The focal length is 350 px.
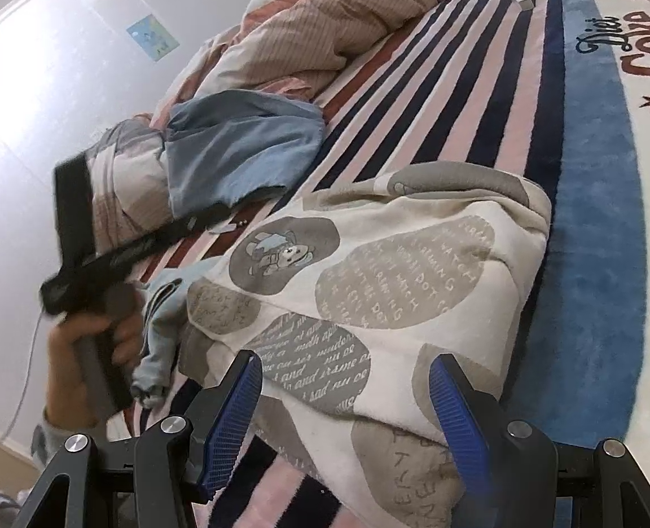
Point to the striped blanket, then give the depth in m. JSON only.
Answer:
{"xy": [461, 73], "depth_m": 0.421}

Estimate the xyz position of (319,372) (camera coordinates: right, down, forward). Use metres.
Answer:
(-0.003, 0.052, 0.163)

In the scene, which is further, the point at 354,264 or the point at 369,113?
the point at 369,113

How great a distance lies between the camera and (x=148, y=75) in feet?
6.994

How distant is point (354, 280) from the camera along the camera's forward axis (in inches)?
7.53

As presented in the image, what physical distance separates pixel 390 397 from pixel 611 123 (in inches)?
11.27

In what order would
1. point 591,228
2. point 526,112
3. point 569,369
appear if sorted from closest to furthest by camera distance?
1. point 569,369
2. point 591,228
3. point 526,112

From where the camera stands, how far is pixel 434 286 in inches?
6.11

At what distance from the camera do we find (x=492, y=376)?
0.125 meters

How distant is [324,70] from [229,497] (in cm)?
85.6

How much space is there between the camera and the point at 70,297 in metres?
0.206

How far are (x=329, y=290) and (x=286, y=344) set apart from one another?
40 mm

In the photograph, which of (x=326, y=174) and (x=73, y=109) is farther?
(x=73, y=109)

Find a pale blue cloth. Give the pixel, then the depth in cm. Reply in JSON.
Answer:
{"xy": [162, 320], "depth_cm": 38.9}

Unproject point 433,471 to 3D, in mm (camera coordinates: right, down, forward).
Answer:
(41, 79, 111)

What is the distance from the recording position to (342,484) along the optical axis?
12.7 centimetres

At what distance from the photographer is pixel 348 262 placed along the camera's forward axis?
0.675ft

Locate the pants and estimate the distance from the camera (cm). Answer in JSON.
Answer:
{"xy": [377, 281], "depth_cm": 18.0}

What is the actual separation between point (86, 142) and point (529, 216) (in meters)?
2.585

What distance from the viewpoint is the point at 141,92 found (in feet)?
6.928
